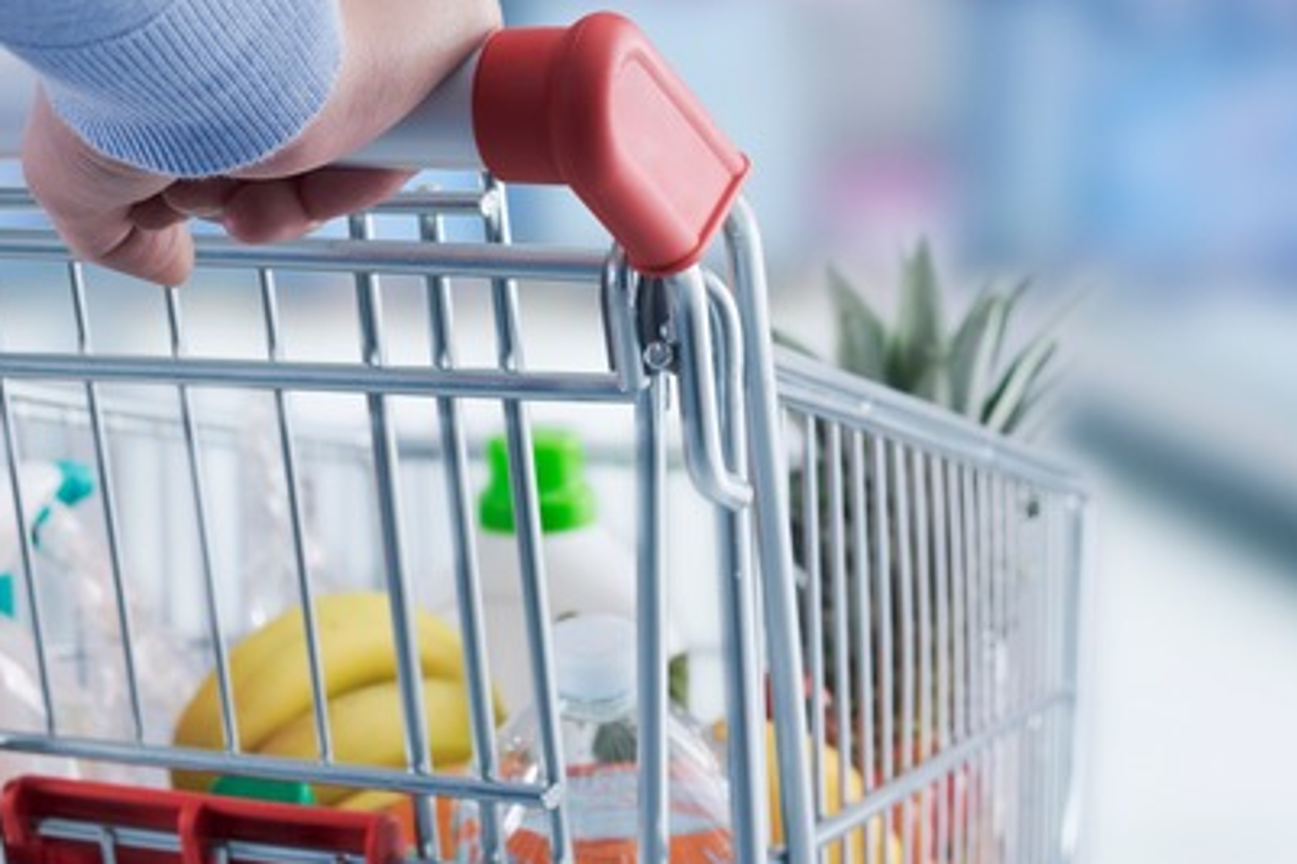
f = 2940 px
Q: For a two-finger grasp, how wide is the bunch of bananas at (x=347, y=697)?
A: Approximately 13.7cm.
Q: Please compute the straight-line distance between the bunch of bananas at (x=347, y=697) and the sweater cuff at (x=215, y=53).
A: They're about 49.5cm apart.
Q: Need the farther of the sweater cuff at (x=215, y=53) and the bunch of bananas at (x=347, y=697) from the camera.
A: The more distant is the bunch of bananas.
